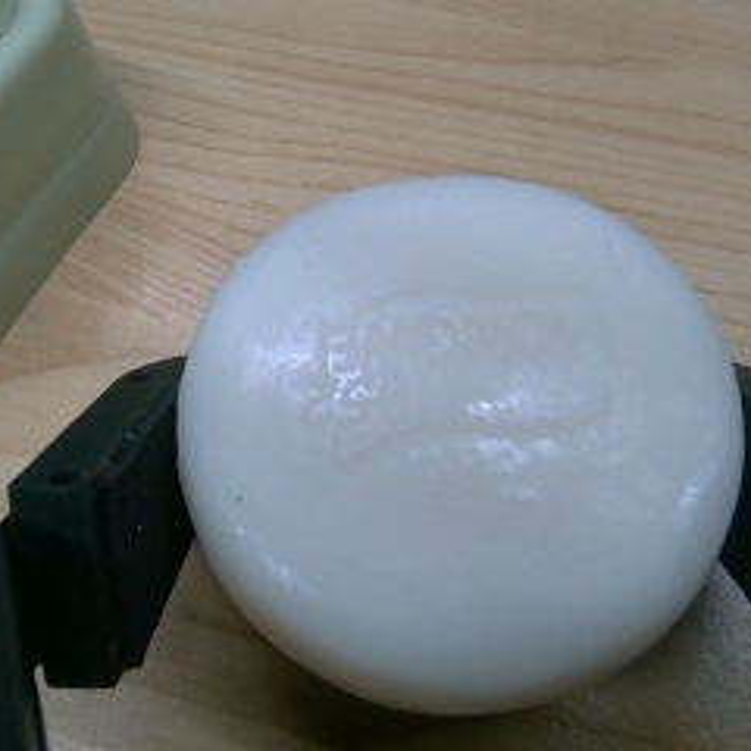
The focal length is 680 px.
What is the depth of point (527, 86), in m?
0.147
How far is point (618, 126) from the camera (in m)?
0.141
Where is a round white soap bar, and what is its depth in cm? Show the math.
Location: (461, 433)
Edges: (179, 445), (740, 445)
Apparent size = 740 - 179 = 561 px
True size: about 5.8 cm
Depth = focal length * true size / apparent size = 680 * 5.8 / 561 = 7.0 cm
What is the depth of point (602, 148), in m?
0.138
